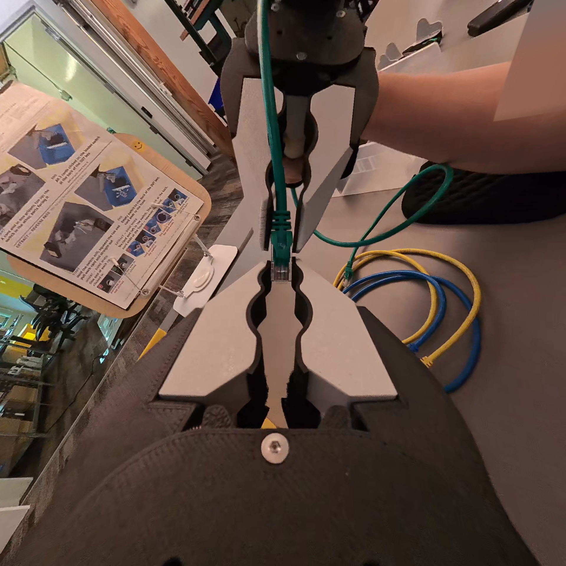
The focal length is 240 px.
Query: Please report the distance between the lens and the point at <322, 173>. [centimeters] Reply in plain English.
Result: 12.7 centimeters or so.
Query: How much distance lies between the point at <555, 371> and the point at <22, 34>, point to point? [centimeters] Reply in plain English.
Result: It comes to 542.3 centimeters.
Query: Farther one, the point at <22, 34> or the point at <555, 371>? Reply in plain English.
Result: The point at <22, 34>, by depth.
